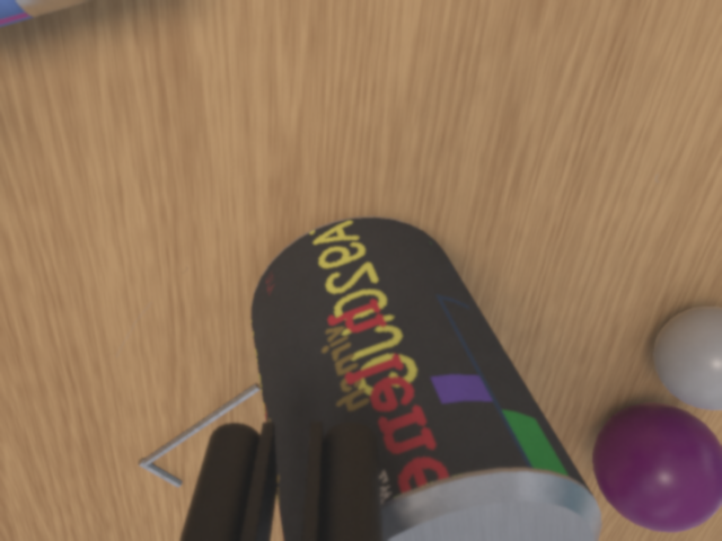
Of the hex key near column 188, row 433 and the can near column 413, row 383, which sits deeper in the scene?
The hex key is the farther one.
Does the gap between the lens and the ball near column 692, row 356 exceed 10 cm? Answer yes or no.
Yes
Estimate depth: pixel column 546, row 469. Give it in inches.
Close to 5.3 in.
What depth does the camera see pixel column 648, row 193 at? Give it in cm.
Roughly 23.6 cm.
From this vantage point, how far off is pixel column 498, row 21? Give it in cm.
Estimated at 18.5 cm.
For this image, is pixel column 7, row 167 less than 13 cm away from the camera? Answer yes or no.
No
